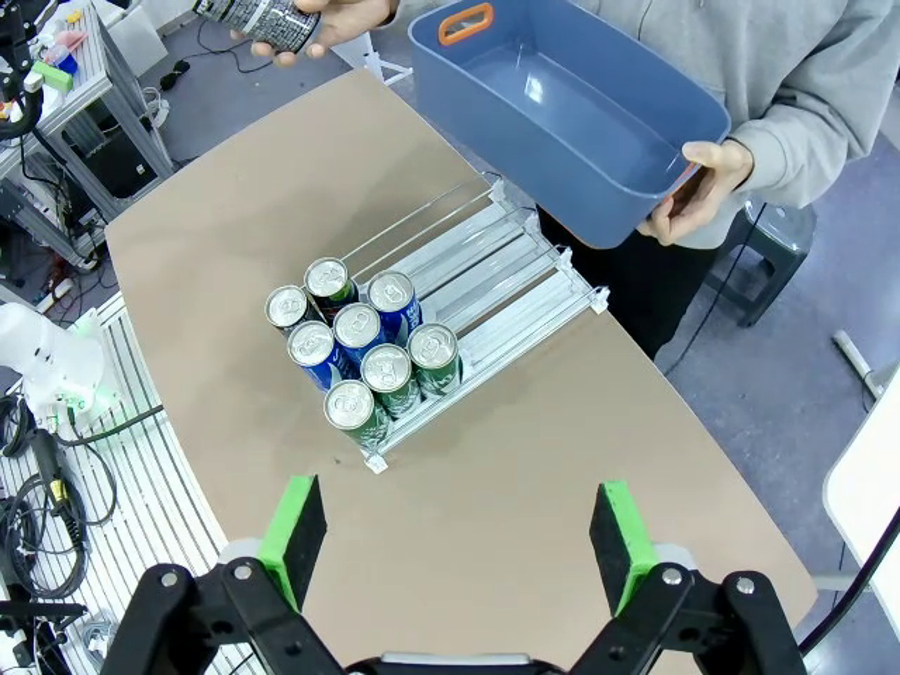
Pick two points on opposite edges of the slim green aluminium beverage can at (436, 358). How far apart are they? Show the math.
Actual size ≈ 4.6 cm
Edge pixels: (415, 366), (457, 352)
Apparent size = √((457 - 415)² + (366 - 352)²) = 44 px
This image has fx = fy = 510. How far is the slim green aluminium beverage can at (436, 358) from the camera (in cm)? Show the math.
Distance from the camera = focal length · actual size / apparent size = 510 · 4.6 / 44 = 53.3 cm
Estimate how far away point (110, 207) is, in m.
1.60
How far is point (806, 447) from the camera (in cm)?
143.5
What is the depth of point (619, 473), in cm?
59.7
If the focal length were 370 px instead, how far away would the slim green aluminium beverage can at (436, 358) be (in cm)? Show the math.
Distance from the camera = focal length · actual size / apparent size = 370 · 4.6 / 44 = 38.7 cm
